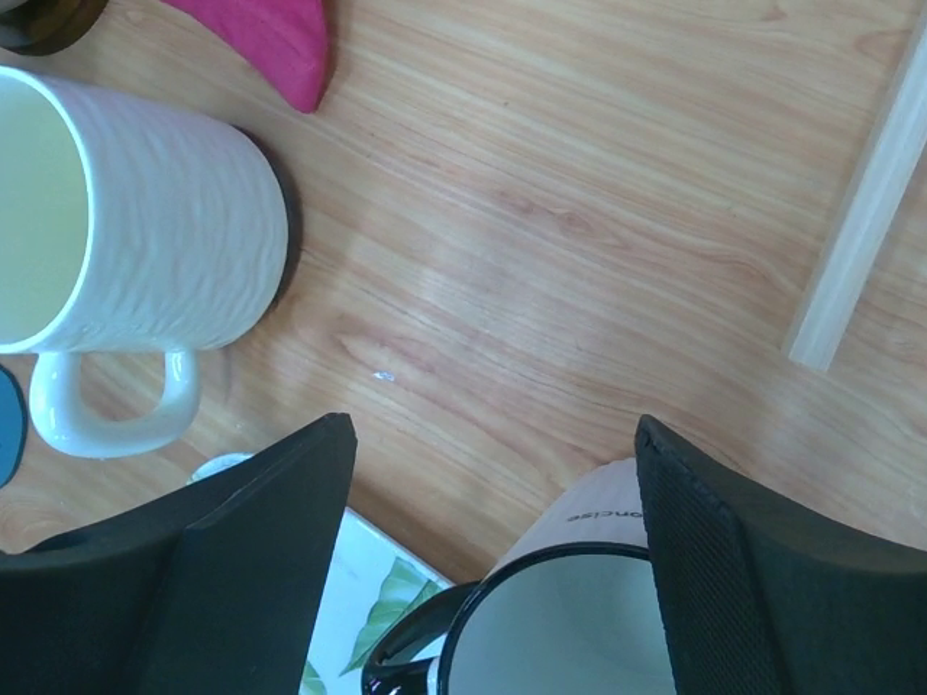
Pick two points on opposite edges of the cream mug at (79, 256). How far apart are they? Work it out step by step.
Physical span ≈ 11.5 cm
Endpoints: (33, 424), (124, 95)
Span in pixels = sqrt((124 - 33)^2 + (424 - 95)^2) = 341 px
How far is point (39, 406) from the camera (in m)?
0.208
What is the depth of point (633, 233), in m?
0.226
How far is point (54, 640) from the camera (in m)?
0.055
